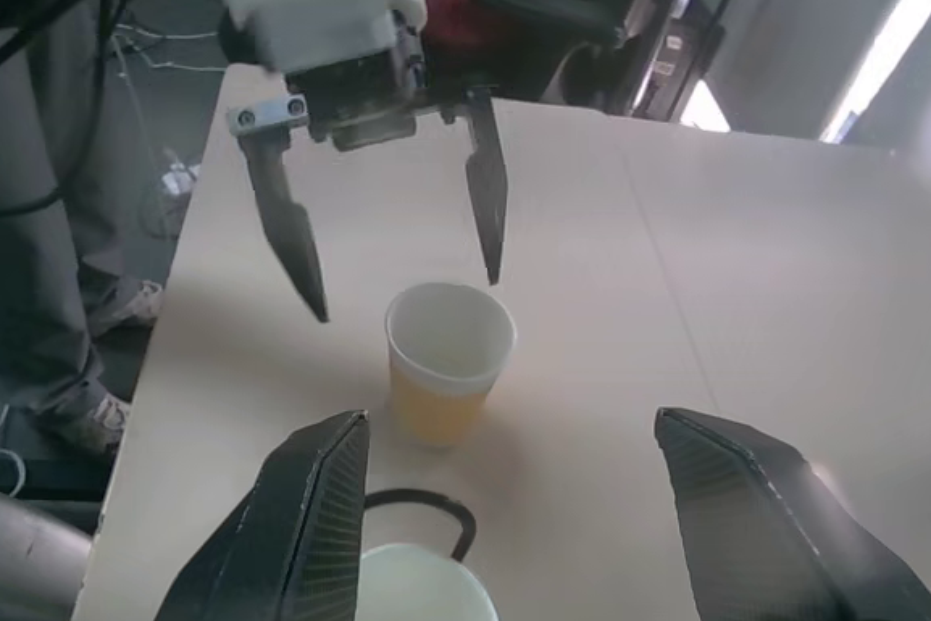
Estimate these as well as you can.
Hey, how wide's the cup @ [449, 331]?
Options: 1.5 in | 0.8 in | 2.6 in
Answer:
2.6 in
